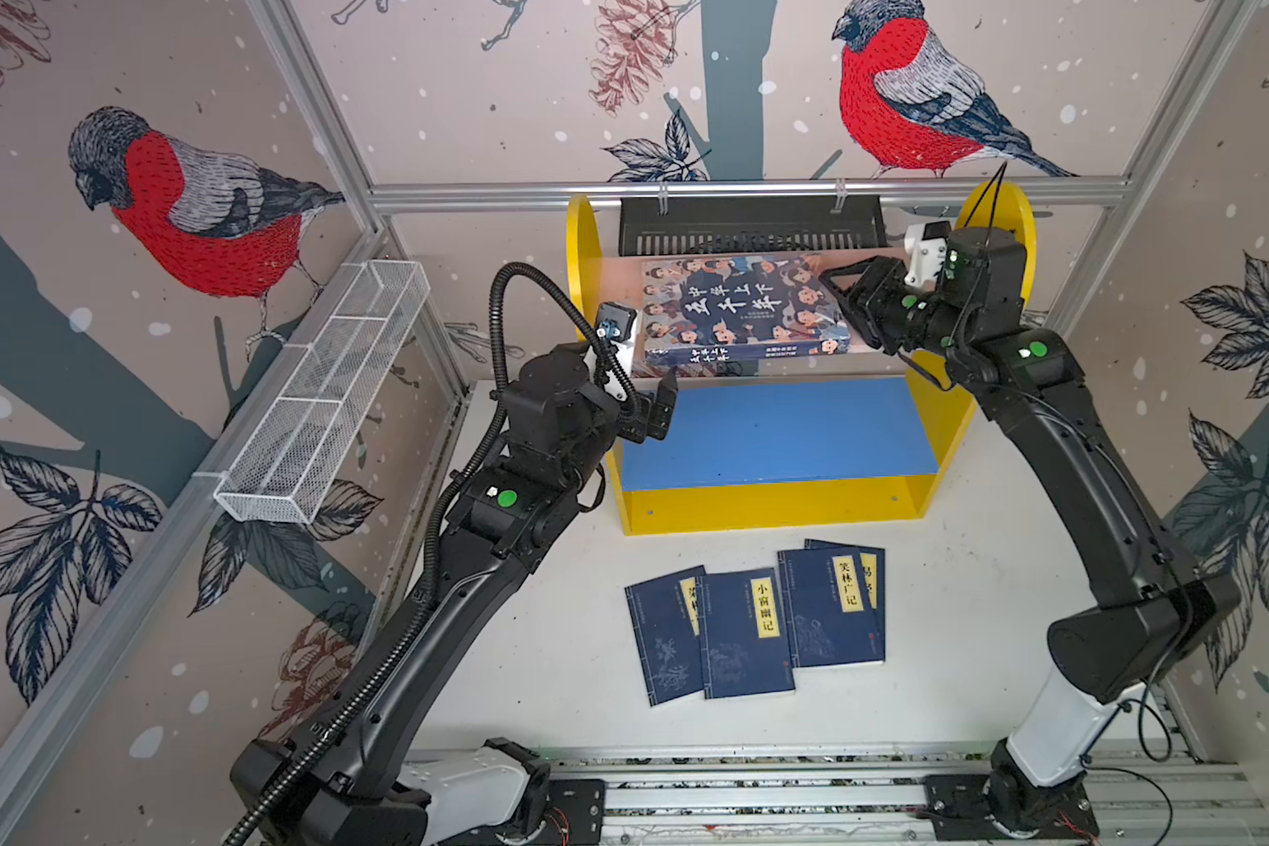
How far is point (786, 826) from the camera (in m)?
0.737
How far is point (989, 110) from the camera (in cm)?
87.7
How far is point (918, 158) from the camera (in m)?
0.936
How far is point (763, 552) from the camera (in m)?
0.981
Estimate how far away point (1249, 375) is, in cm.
72.9
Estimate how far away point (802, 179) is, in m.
0.952
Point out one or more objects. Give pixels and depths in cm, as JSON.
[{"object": "black slotted vent panel", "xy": [651, 227], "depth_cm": 94.9}, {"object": "white wire mesh basket", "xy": [300, 445], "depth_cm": 73.4}]
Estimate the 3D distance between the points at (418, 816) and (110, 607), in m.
0.371
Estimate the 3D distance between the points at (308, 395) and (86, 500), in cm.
26.3
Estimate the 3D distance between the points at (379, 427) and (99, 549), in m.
0.465
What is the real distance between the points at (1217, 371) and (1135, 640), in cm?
54.3
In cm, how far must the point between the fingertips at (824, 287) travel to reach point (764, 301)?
7.4
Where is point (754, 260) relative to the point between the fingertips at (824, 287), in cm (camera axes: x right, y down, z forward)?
-8.1, -4.7, 5.1
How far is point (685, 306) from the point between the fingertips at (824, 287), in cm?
17.0
